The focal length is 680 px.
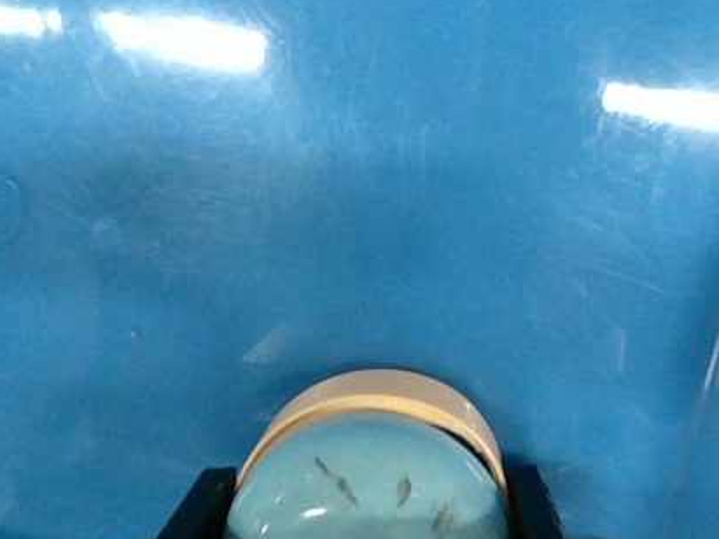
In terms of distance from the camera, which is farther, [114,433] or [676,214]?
[114,433]

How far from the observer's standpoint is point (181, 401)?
0.17 meters

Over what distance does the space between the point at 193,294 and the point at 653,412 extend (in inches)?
4.35

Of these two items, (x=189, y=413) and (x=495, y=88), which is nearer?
(x=495, y=88)

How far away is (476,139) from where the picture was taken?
0.15 meters

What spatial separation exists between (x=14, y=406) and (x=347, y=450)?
0.334 feet

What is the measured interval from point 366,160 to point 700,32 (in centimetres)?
7.6

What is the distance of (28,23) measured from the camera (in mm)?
162

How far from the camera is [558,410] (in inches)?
6.04

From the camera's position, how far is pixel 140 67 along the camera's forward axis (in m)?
0.16

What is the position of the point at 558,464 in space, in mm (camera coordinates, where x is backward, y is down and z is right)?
(-155, 45, 46)

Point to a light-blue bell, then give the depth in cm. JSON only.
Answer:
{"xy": [373, 525], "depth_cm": 11.8}

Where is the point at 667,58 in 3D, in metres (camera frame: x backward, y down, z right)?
(-0.136, -0.045, 0.065)

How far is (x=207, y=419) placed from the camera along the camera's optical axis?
0.17m

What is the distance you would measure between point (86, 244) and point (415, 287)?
0.264 feet

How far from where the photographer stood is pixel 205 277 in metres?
0.16

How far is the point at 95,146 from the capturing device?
0.16m
